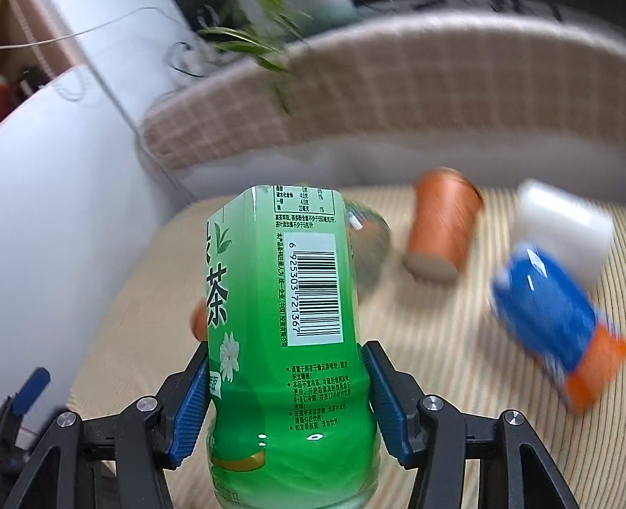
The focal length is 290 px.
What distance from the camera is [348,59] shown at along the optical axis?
0.893ft

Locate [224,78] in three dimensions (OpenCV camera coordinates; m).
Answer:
(-0.119, -0.250, 0.342)

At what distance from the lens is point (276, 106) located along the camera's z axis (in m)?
0.354

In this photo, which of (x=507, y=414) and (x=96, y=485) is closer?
(x=96, y=485)

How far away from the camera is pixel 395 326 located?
232 mm

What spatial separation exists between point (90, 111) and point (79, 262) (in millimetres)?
286

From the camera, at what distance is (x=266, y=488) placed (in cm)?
6.1

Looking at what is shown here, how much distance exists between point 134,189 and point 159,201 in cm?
6.5

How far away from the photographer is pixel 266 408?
7.5 cm

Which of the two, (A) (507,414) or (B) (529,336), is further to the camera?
(B) (529,336)

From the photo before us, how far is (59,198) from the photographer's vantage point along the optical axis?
35.5 cm

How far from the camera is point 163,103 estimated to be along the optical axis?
16.63 inches

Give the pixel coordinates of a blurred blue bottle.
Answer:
[551, 307]

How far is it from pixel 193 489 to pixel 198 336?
145mm

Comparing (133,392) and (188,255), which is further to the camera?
(188,255)

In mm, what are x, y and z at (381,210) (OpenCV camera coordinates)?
(80, -51, 333)

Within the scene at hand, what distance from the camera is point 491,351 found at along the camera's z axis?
0.613ft

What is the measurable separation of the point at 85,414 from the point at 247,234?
1.312ft
